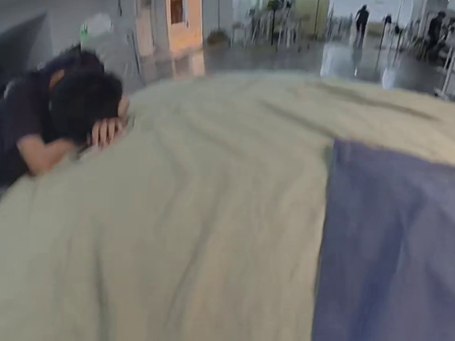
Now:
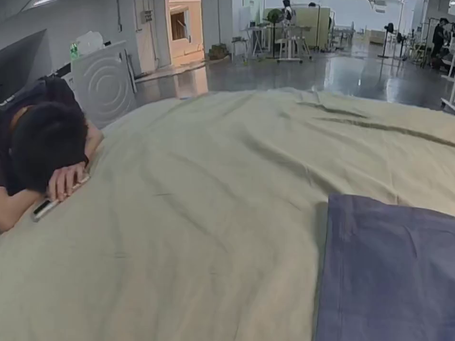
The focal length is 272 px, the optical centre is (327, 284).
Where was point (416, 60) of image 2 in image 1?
[412, 52]
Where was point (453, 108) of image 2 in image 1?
[445, 98]
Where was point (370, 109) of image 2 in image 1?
[366, 90]
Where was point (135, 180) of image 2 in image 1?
[175, 130]
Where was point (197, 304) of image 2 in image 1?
[243, 193]
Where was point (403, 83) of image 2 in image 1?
[398, 74]
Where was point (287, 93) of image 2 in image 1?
[293, 75]
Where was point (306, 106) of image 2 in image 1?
[311, 86]
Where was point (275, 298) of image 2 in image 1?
[298, 190]
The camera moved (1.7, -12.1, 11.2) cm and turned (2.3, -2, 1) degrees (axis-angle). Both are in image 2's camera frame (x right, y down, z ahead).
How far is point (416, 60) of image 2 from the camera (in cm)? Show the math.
Match in image 1: (412, 52)
Lens distortion: too large to triangulate
Depth by eye ≈ 469.3 cm
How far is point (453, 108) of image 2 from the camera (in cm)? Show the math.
Match in image 1: (445, 98)
Lens distortion: too large to triangulate
Depth by eye ≈ 234.8 cm
